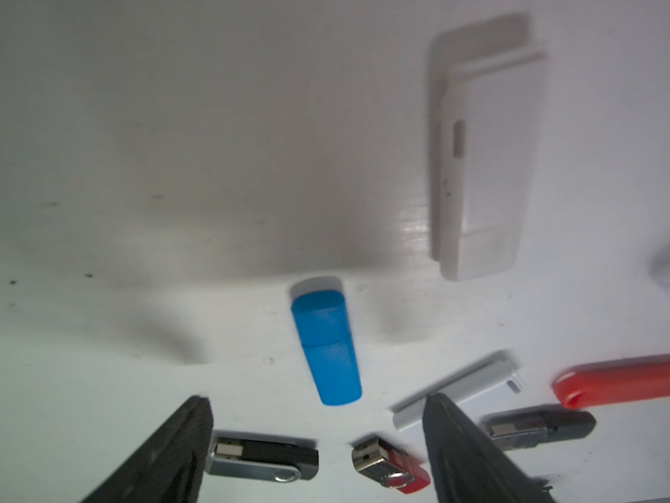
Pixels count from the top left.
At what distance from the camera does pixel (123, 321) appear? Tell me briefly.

Relative to the camera, pixel (123, 321) sits at a depth of 88 millimeters.

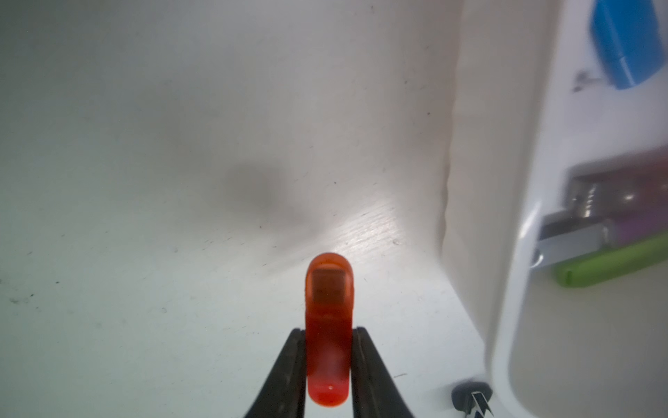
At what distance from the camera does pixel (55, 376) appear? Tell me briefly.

Relative to the camera, pixel (55, 376) sits at a depth of 171 millimeters.

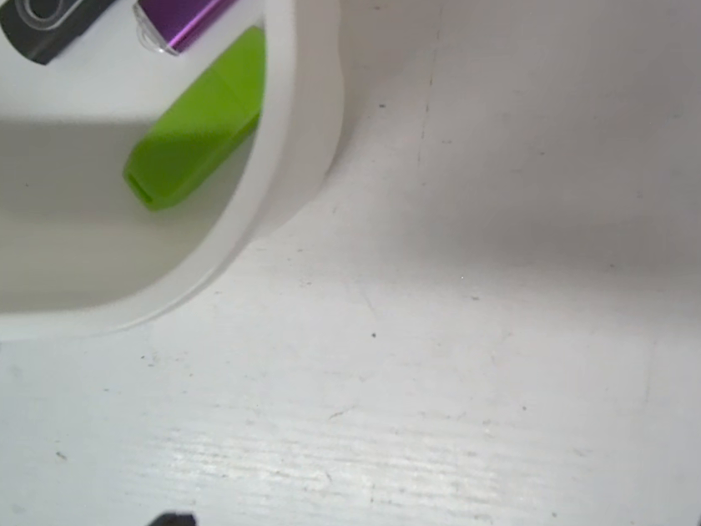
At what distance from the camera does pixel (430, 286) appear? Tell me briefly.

Relative to the camera, pixel (430, 286) sits at a depth of 162 millimeters.

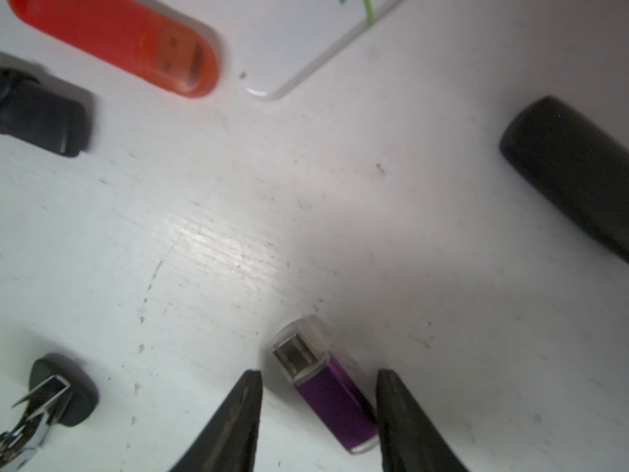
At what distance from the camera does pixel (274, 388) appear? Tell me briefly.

Relative to the camera, pixel (274, 388) sits at a depth of 104 millimeters.

